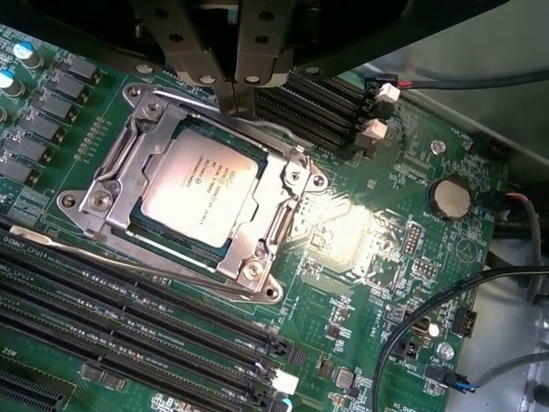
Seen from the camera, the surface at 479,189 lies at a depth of 19.4 cm.
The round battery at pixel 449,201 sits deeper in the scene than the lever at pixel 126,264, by 3.4 cm.
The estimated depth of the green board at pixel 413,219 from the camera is 18.3 cm.
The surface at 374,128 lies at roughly 16.4 cm from the camera.
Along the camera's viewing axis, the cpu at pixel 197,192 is 15.4 cm out.
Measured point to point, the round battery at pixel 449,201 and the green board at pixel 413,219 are 2.0 cm apart.
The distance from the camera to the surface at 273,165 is 16.4 cm.
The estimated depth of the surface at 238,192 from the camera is 15.8 cm.
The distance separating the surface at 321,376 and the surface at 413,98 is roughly 14.4 cm.
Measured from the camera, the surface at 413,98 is 19.1 cm away.
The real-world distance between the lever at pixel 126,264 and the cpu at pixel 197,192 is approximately 4.1 cm.
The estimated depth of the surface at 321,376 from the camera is 15.9 cm.
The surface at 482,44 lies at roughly 14.7 cm from the camera.
